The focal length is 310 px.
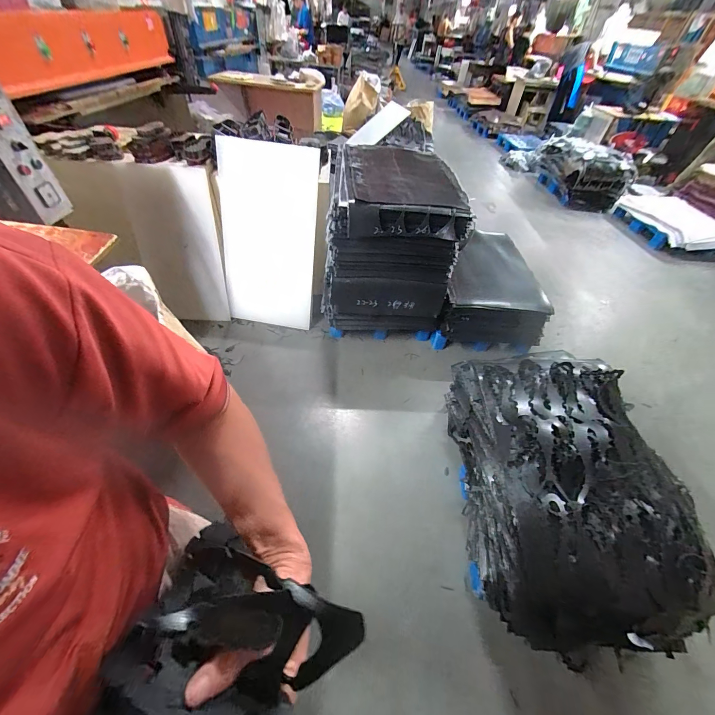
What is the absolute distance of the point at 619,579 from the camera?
2.635 ft

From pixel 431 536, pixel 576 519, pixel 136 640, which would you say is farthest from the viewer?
pixel 431 536

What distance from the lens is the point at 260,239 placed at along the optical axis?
69.79 inches

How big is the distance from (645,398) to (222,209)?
2532 mm

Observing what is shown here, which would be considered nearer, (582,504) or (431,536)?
(582,504)

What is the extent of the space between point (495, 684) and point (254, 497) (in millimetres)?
1095

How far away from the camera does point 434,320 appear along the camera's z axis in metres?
1.617

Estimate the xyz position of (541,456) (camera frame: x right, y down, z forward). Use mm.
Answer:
(585, 315, 998)

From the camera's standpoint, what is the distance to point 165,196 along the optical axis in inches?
62.33

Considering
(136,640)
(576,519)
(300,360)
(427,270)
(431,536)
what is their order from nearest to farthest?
(136,640), (576,519), (431,536), (427,270), (300,360)

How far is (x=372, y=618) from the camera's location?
105.6 centimetres

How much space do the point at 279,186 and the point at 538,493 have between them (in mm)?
1753

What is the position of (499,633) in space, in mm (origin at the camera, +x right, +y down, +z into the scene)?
(444, 863, 983)

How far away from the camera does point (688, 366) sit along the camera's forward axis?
1824mm

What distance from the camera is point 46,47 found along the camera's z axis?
1720mm

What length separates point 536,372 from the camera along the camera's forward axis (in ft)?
3.923

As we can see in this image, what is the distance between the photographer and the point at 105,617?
248mm

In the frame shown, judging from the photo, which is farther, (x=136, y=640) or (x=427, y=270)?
(x=427, y=270)

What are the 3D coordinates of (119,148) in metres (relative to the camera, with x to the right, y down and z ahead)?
(-1.140, -1.003, 1.508)

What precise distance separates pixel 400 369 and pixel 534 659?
1.172 meters

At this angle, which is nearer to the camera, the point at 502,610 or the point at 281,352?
the point at 502,610

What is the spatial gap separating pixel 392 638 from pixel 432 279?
1.395 meters

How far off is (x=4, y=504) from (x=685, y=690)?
1664 mm
